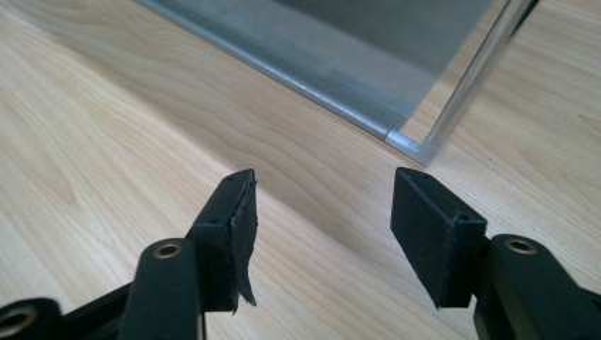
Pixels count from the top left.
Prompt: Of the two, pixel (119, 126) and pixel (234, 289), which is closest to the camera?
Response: pixel (234, 289)

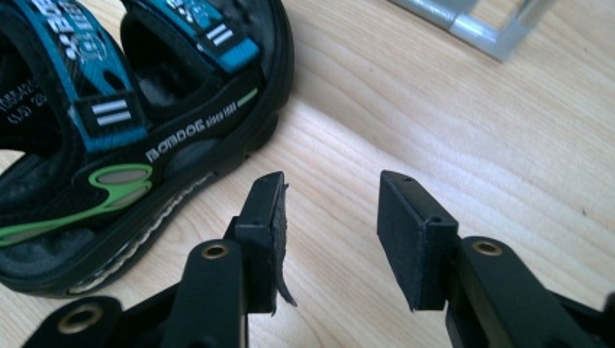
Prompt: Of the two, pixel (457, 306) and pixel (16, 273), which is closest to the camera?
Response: pixel (457, 306)

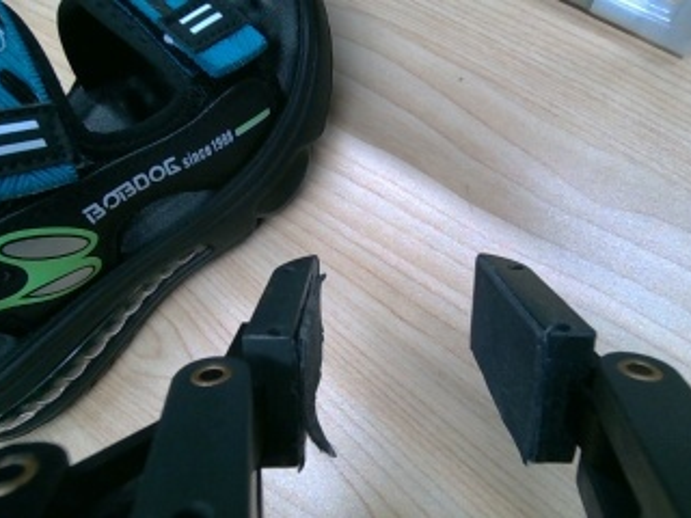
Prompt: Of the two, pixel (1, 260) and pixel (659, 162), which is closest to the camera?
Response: pixel (1, 260)

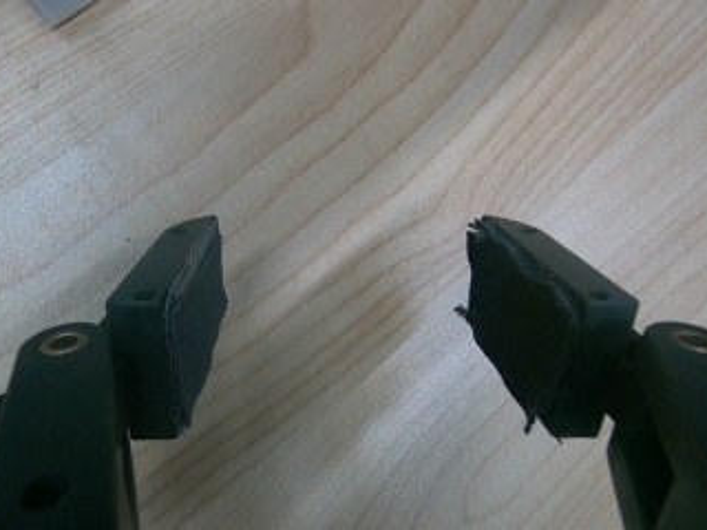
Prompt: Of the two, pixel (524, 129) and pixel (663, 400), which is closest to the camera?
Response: pixel (663, 400)

